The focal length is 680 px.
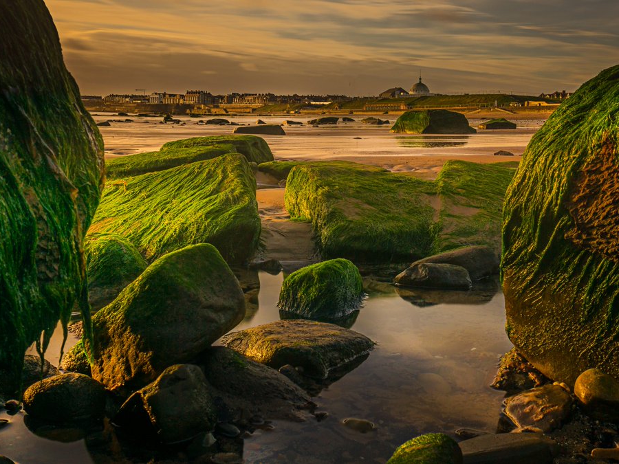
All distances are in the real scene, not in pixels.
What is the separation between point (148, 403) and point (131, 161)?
9.22 m

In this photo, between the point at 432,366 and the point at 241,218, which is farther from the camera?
the point at 241,218

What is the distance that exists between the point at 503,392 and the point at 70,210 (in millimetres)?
2953

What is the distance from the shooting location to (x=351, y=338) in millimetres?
5182

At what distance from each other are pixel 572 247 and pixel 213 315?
2508 millimetres

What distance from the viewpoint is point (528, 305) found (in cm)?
483

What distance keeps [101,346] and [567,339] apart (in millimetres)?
3140

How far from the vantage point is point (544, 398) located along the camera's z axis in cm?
417

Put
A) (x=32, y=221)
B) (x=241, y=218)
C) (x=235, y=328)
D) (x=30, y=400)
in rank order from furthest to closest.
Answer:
(x=241, y=218) → (x=235, y=328) → (x=30, y=400) → (x=32, y=221)

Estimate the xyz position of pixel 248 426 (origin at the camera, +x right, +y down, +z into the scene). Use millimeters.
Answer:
(-359, 1150, 4011)

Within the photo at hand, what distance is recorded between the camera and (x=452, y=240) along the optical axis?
26.8 feet

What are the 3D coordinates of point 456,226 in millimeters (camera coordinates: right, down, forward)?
(1831, -69, 8351)

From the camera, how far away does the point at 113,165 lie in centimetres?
1244

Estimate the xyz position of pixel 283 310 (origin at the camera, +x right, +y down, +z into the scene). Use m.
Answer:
(-0.25, 0.73, 6.33)

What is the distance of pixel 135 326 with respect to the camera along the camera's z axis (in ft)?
14.6

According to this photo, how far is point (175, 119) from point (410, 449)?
62549mm

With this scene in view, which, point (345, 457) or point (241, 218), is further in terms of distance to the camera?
point (241, 218)

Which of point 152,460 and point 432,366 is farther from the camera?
point 432,366

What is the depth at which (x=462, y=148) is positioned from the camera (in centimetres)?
2275

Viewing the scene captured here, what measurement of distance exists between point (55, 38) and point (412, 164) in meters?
12.8

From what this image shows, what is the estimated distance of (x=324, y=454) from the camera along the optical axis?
370 centimetres

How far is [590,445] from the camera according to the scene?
12.3ft

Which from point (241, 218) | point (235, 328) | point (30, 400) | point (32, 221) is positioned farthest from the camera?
point (241, 218)
